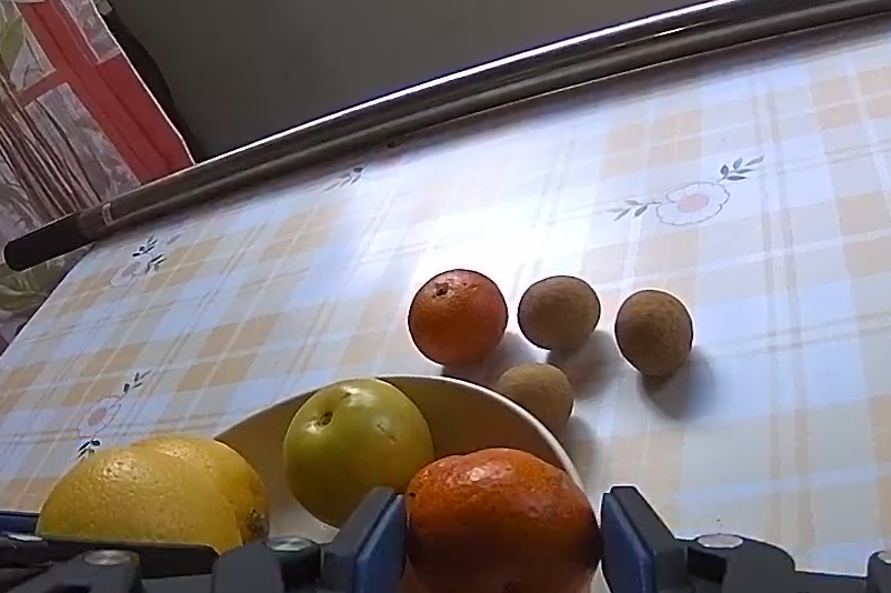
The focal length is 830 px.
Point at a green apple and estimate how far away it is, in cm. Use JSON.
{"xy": [358, 433], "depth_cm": 24.5}
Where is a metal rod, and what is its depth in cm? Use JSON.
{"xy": [728, 22], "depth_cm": 43.1}
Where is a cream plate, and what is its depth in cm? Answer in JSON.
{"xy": [469, 419], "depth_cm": 25.7}
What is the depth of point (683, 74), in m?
0.437
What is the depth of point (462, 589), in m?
0.129
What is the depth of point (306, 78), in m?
1.649
